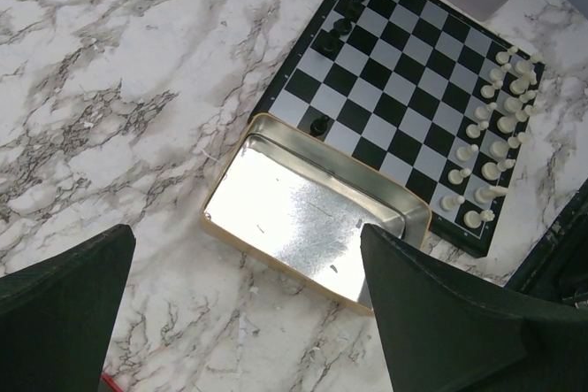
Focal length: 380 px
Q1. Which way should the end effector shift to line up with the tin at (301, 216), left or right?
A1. The tin at (301, 216)? right.

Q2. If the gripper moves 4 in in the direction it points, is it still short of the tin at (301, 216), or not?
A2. yep

